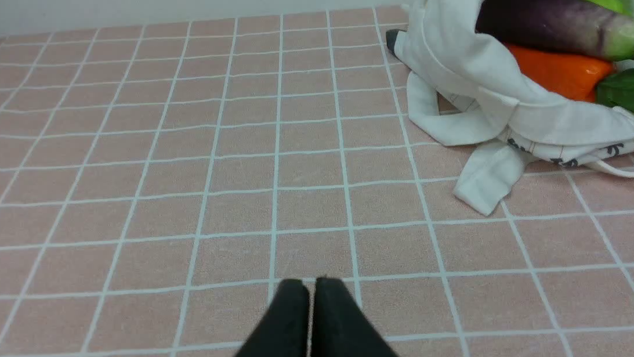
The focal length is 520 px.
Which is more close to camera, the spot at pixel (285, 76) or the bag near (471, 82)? the bag near (471, 82)
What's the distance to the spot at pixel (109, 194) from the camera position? 354 mm
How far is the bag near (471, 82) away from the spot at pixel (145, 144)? 238 mm
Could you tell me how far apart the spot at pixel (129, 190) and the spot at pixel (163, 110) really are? 97 mm
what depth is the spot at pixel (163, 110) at 429 mm
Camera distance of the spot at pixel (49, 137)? 406 mm
